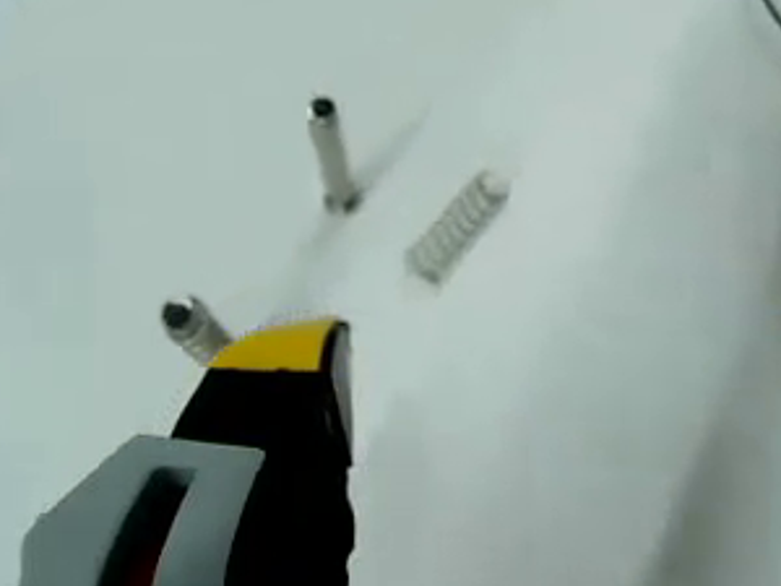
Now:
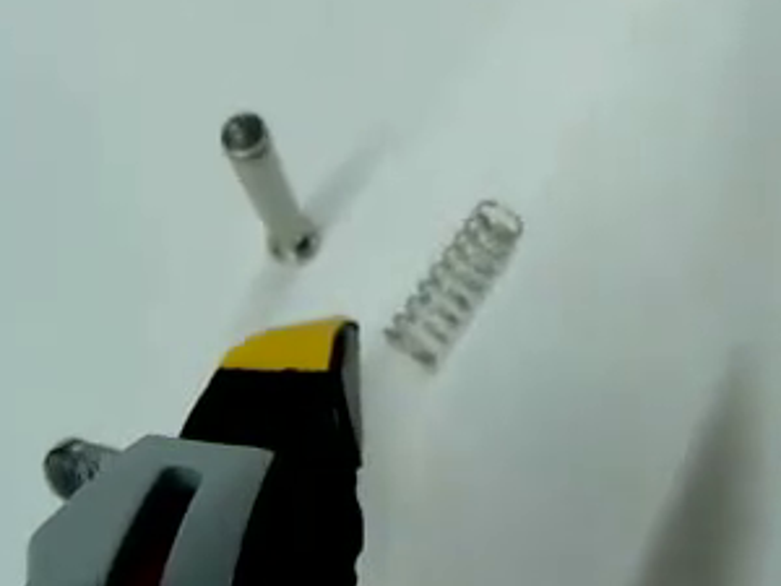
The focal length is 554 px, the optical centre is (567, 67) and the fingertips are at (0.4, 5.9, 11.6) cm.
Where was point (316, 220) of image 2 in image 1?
[361, 184]
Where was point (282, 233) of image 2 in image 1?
[335, 192]
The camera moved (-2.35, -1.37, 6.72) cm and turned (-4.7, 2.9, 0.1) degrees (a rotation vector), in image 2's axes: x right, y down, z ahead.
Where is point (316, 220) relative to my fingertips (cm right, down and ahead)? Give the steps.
Same point in image 1: (361, 184)
Lens distortion: large, but it mostly cancels out here
Corrected for the turn = (361, 184) rotated by (4.7, -2.9, -0.1) degrees = (332, 139)
Disparity in y = 139 − 220 = -81 px
Pixels from centre = 139 − 67 = 72 px
Depth = (focal length × move down − pixels from centre × move ahead) / disparity = (554 × (-1.37) − 72 × 6.72) / (-81) = (-758.98 − 483.84) / (-81) = -1242.82 / (-81) = 15.3 cm
Right of the camera ≈ -7.7 cm
Down from the camera ≈ 4.7 cm
From the fingertips = (right, down, depth) − fingertips = (-7.7, 4.7, 15.3) − (0.4, 5.9, 11.6) = (-8.1, -1.2, 3.7) cm
Would closing now pinch that exact spot? no
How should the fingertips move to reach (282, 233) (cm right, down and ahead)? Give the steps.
Same point in image 1: (335, 192)
Lens distortion: too large to triangulate
Estimated depth ≈ 13.0 cm
Right of the camera ≈ -7.7 cm
Down from the camera ≈ 4.4 cm
From the fingertips = (right, down, depth) − fingertips = (-7.7, 4.4, 13.0) − (0.4, 5.9, 11.6) = (-8.1, -1.5, 1.4) cm
Would closing now pinch that exact spot? no
